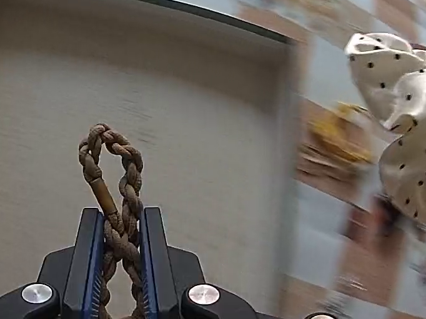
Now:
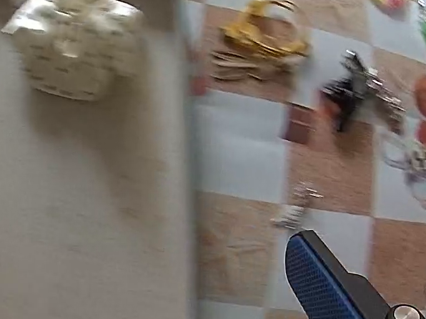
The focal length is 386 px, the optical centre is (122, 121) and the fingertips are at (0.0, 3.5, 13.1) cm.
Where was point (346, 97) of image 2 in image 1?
[396, 208]
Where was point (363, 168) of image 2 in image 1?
[391, 267]
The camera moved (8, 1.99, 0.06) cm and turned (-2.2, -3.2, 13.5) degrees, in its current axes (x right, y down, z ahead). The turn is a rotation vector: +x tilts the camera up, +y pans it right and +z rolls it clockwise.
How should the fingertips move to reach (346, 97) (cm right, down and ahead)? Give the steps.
Same point in image 1: (396, 208)
Lens distortion: too large to triangulate
Depth by eye ≈ 21.9 cm
Right of the camera ≈ 14.4 cm
Down from the camera ≈ -1.5 cm
Offset = (right, down, depth) - fingertips = (14.4, -1.5, 21.9) - (0.0, 3.5, 13.1) = (14.4, -5.0, 8.8) cm
Between the fingers? no
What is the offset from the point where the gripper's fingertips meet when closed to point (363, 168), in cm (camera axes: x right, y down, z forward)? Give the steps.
Same point in image 1: (391, 267)
Lens distortion: too large to triangulate
Depth by eye ≈ 21.6 cm
Right of the camera ≈ 15.7 cm
Down from the camera ≈ 3.1 cm
Offset = (right, down, depth) - fingertips = (15.7, 3.1, 21.6) - (0.0, 3.5, 13.1) = (15.7, -0.4, 8.5) cm
Between the fingers? no
